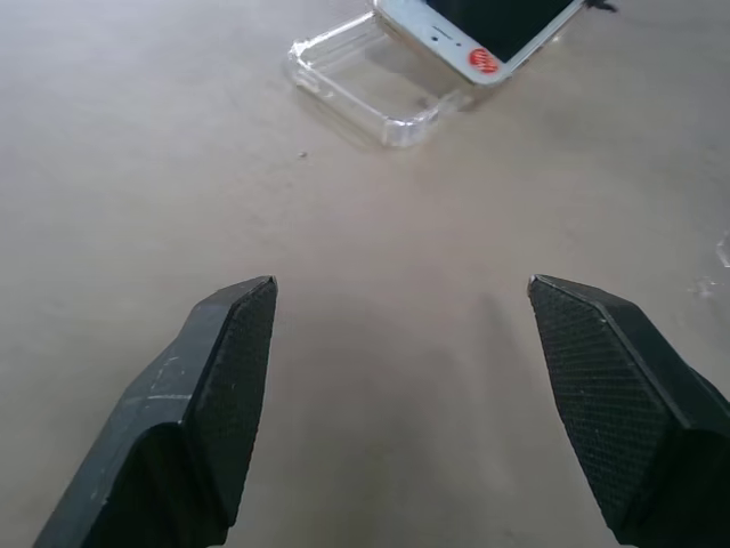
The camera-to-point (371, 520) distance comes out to 8.2 centimetres.
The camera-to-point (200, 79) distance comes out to 15.0 centimetres.
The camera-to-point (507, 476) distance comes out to 8.6 centimetres.
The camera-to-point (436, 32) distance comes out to 16.3 centimetres.
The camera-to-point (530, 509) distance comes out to 8.1 centimetres.
